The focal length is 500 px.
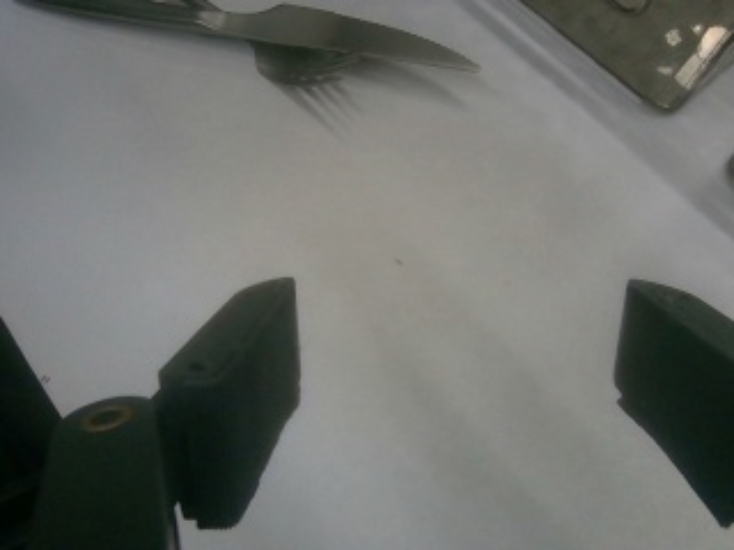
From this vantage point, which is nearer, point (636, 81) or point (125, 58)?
point (636, 81)

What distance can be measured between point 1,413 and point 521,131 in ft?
0.805

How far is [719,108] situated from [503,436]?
0.180m

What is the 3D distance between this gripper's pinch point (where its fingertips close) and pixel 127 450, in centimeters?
7.0

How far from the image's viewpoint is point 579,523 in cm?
16.1

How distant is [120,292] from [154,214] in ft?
0.112

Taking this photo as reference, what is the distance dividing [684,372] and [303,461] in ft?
0.432

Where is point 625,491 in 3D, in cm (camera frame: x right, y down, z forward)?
(8.9, 7.5, 16.3)

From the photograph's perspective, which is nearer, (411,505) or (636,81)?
(411,505)

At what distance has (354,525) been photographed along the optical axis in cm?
16.5

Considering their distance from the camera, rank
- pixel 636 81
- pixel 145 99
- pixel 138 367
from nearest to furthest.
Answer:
1. pixel 138 367
2. pixel 636 81
3. pixel 145 99

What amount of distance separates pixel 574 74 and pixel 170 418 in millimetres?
228

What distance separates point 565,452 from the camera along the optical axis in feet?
0.553

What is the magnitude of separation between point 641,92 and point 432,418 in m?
0.171

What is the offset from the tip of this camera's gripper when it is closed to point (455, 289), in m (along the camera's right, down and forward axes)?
(0.015, -0.001, 0.081)

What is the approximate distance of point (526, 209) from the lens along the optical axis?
0.202 meters

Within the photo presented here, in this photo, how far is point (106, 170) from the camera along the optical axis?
21.9 cm

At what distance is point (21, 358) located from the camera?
0.194 metres

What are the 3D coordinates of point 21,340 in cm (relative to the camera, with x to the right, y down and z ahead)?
(-12.6, 2.4, 19.4)

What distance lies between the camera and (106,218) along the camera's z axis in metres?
0.211

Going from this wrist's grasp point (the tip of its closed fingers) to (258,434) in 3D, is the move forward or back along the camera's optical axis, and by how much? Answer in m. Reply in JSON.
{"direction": "back", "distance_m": 0.031}

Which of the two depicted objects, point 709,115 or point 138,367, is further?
point 709,115

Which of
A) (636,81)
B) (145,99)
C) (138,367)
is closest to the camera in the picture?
(138,367)

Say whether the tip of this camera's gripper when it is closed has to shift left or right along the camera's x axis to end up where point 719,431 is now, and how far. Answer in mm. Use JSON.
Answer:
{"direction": "right", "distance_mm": 31}

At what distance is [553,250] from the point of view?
19.5 cm

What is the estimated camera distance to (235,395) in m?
0.071

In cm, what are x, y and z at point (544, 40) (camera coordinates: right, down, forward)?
(8.5, -11.3, 23.1)
